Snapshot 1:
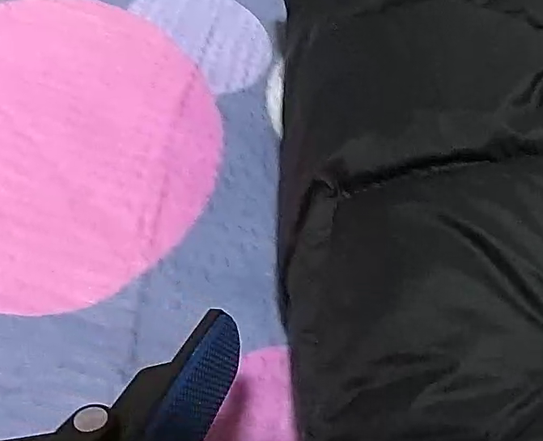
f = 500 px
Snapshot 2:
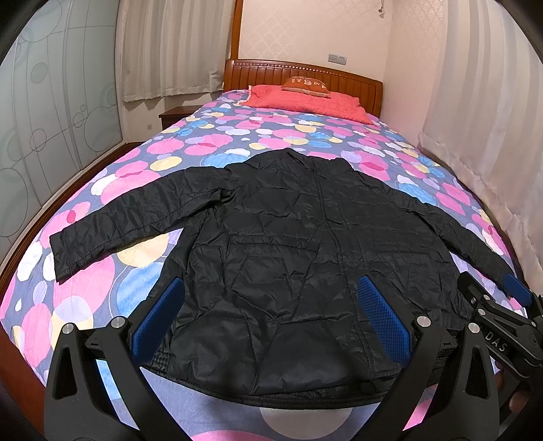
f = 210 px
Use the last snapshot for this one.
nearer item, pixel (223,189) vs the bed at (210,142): Pixel (223,189)
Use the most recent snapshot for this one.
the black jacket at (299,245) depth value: 30.4 cm
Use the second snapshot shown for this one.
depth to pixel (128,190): 41.0 cm
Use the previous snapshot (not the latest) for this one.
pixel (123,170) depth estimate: 19.5 cm
